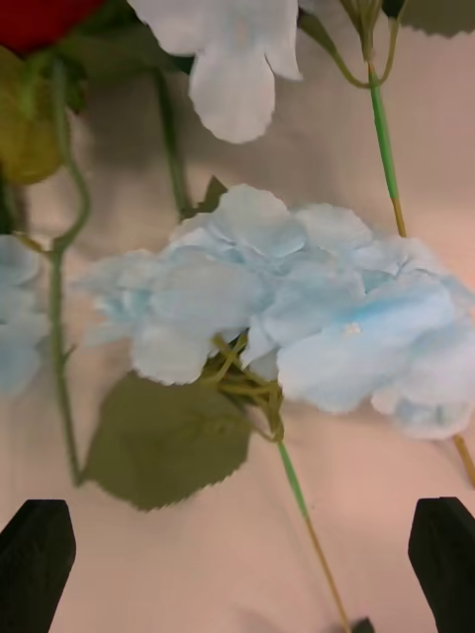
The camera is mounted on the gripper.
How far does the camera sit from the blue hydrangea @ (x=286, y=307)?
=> 0.119 meters
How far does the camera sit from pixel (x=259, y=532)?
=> 0.238 meters
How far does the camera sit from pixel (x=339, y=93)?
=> 0.180 meters
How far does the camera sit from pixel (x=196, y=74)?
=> 0.124 meters
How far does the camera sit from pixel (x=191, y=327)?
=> 0.135 meters
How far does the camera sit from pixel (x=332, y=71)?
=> 0.179 meters
